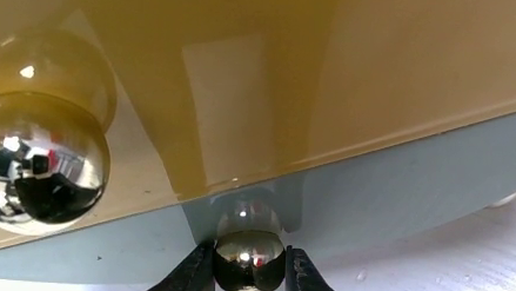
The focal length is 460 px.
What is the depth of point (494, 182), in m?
0.126
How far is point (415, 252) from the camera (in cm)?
17.9
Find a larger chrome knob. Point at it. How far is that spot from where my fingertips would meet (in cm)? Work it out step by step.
Where the fingertips would meet: pixel (250, 259), depth ≈ 14.9 cm
Larger chrome knob: pixel (32, 152), depth ≈ 7.8 cm
Forward = object depth − fingertip depth = 7.8 − 14.9 = -7.1 cm
Right of the fingertips ≈ -3.4 cm
Down from the fingertips ≈ -2.6 cm
Total distance = √(forward² + right² + down²) = √((-7.1)² + (-3.4)² + (-2.6)²) = 8.3 cm
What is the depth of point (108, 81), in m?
0.089
